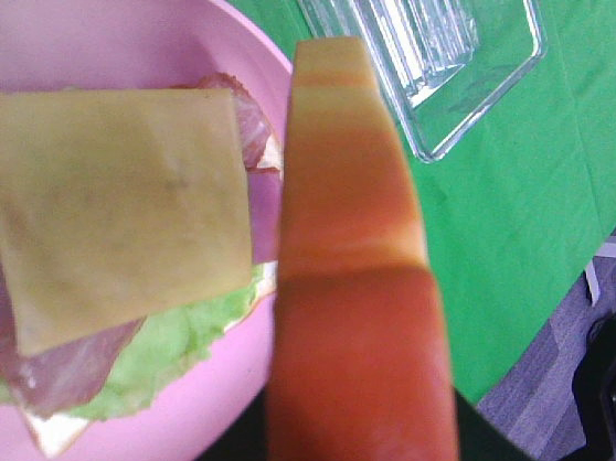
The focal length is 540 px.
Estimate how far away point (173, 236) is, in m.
0.20
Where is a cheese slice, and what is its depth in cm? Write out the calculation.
Position in the image: (126, 220)
Opposite edges: (115, 90), (130, 319)
Size in pixels = √((130 − 115)² + (319 − 90)²) = 229 px
Real size ≈ 8.0 cm
Depth = focal length × real size ÷ size in pixels = 540 × 8.0 ÷ 229 = 18.9 cm
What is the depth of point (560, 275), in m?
0.47
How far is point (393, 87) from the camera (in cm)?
25.7
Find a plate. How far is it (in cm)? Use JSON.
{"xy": [70, 43], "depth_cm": 19.8}
